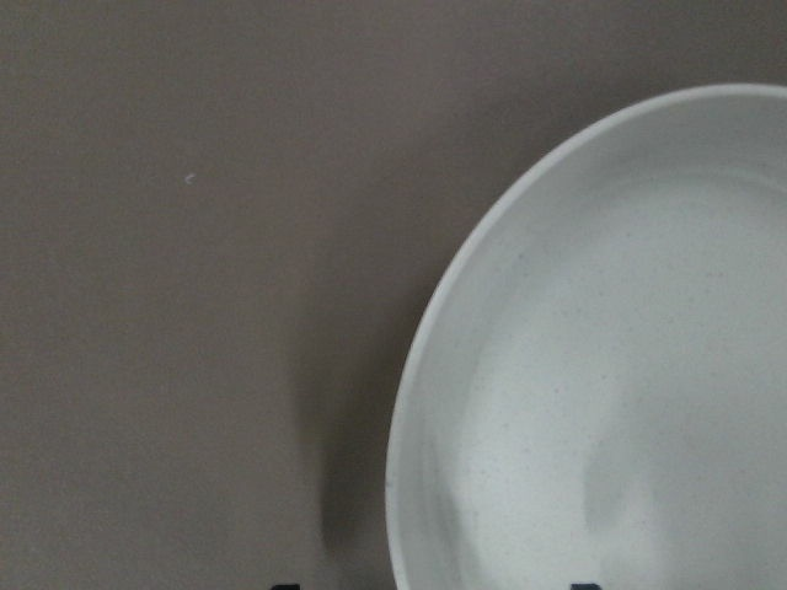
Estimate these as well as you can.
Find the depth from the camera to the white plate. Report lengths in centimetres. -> approx. 17.0 cm
